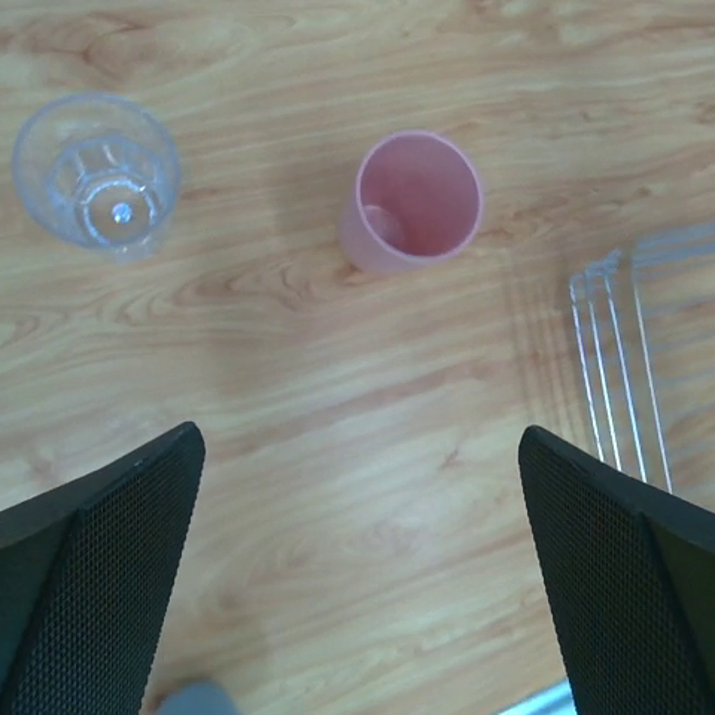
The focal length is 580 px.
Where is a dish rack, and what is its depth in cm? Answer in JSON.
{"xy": [703, 323], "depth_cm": 51.8}
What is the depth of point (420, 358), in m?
0.446
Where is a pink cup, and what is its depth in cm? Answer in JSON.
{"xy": [416, 204], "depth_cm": 40.9}
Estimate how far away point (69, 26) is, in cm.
38.8
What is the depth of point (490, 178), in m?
0.467
